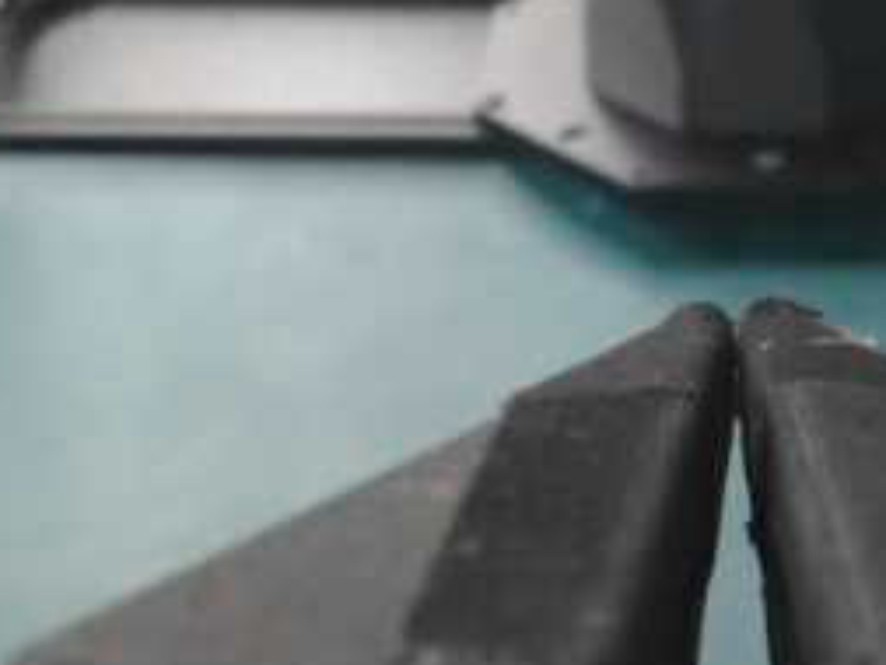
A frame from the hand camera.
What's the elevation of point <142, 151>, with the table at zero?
0.0 cm
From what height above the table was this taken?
29.5 cm
